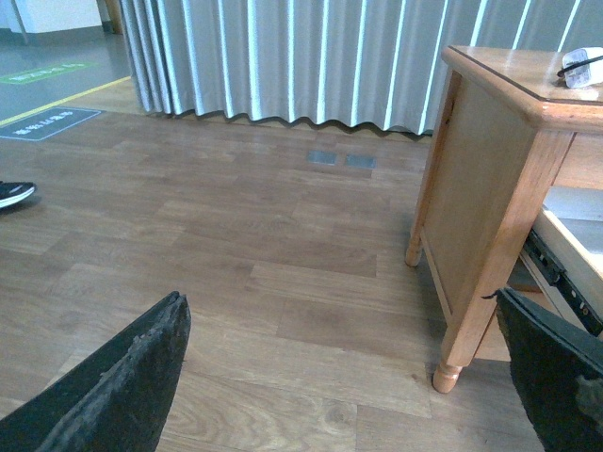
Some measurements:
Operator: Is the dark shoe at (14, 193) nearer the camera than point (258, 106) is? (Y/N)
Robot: Y
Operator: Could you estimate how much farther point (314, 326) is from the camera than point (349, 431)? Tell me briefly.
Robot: Depth difference is 19.2 centimetres.
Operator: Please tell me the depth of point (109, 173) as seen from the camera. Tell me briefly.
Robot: The depth is 136.3 centimetres.
